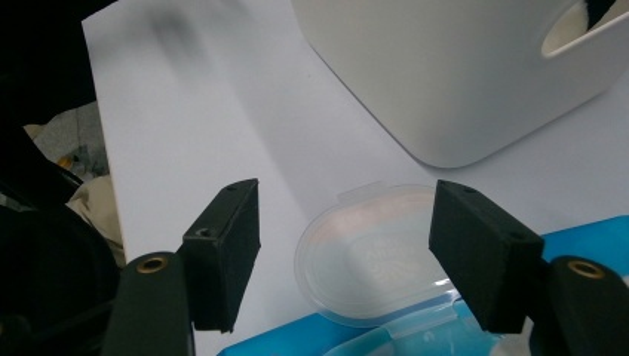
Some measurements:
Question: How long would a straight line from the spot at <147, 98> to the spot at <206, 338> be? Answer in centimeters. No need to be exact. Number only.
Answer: 27

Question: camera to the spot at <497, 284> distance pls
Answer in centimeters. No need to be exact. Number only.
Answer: 7

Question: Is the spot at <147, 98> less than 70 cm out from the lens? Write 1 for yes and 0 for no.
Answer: 1

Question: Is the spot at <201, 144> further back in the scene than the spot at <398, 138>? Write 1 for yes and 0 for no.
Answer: 1

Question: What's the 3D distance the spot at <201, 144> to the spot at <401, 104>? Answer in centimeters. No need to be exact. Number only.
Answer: 19

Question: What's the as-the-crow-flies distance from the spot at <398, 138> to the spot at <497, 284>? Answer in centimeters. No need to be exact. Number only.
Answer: 18

